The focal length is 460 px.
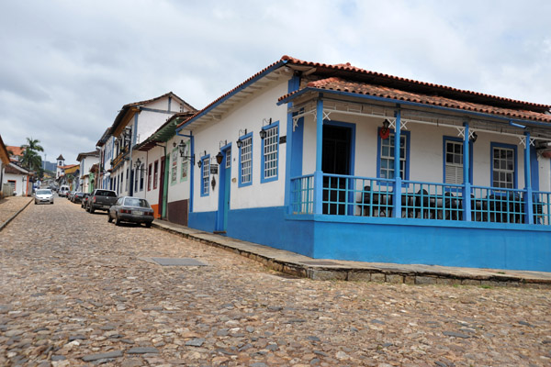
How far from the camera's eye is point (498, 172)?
42.9ft

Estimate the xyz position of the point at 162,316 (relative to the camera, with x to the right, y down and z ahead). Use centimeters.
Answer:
(-121, 141, 487)

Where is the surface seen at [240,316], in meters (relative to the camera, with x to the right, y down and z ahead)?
(-0.39, 1.47, 5.02)

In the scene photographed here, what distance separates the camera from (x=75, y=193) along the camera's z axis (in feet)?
146

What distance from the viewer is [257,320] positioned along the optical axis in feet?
16.2

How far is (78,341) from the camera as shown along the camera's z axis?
12.7 ft

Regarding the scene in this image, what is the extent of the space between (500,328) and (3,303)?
18.6 ft

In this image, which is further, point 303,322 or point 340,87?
point 340,87

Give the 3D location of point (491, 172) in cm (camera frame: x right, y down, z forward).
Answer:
(608, -32, 1286)

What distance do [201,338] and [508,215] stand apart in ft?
31.1

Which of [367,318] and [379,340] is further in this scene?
[367,318]

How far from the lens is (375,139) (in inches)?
452

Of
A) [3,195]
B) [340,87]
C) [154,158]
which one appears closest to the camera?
[340,87]

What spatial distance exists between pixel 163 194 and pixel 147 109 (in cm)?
969

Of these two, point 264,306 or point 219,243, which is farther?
point 219,243

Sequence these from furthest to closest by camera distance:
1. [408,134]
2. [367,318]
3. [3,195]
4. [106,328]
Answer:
[3,195]
[408,134]
[367,318]
[106,328]

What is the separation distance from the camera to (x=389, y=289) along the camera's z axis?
7562 mm

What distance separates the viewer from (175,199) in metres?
20.8

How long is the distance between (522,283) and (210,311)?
22.1ft

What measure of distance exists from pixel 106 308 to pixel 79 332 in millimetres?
943

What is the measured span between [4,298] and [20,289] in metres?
0.53

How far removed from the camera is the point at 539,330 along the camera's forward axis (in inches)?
211

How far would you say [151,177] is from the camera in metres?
26.2
